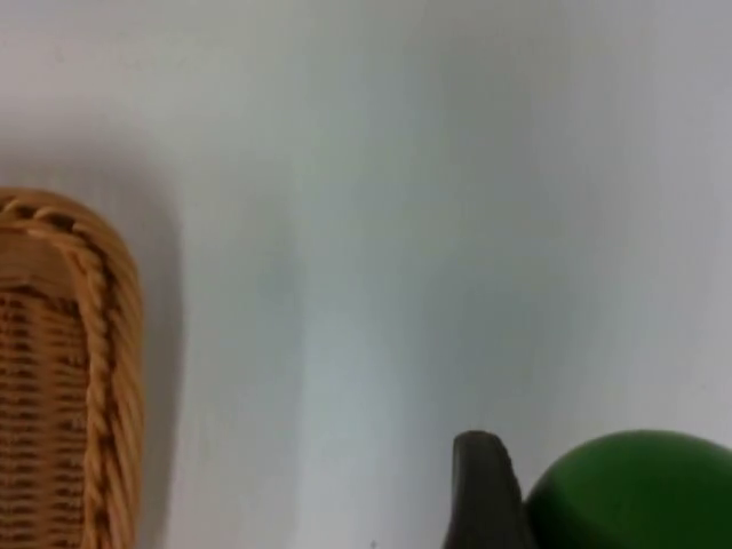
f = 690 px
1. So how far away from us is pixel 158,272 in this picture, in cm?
about 28.2 cm
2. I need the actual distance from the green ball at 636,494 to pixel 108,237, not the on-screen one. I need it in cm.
about 18.3 cm
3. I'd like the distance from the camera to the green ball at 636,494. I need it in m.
about 0.096 m
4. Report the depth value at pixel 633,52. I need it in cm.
about 27.6 cm
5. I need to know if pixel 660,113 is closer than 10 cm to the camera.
no
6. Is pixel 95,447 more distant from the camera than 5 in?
yes
